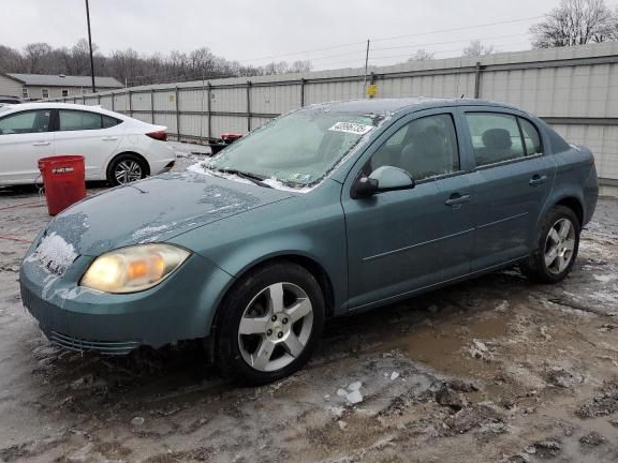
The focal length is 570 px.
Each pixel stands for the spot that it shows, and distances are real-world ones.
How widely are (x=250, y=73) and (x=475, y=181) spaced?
34.0 metres

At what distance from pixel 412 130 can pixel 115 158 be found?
23.1 ft

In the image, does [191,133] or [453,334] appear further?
[191,133]

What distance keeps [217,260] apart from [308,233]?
57cm

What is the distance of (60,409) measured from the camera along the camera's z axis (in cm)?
292

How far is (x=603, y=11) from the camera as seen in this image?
6100 centimetres

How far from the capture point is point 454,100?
4248 mm

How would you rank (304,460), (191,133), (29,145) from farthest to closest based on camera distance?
(191,133), (29,145), (304,460)

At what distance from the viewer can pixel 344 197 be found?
133 inches

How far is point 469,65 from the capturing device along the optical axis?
423 inches

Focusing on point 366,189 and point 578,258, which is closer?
point 366,189

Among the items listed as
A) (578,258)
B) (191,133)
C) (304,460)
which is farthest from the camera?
(191,133)

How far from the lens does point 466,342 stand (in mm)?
3789

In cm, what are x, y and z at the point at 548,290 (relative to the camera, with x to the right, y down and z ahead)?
(203, 50, 480)

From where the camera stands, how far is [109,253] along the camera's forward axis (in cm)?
286

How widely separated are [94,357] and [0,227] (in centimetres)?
438

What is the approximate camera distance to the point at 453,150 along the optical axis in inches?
159

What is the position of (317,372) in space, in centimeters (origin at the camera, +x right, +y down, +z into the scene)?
(5, 83, 335)

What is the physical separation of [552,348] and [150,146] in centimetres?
785

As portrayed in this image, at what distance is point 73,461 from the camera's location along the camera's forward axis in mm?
2518

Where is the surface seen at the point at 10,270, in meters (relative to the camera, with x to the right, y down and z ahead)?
(-2.76, 0.36, 5.22)

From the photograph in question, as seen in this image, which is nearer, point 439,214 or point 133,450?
point 133,450

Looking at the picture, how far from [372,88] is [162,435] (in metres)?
11.0
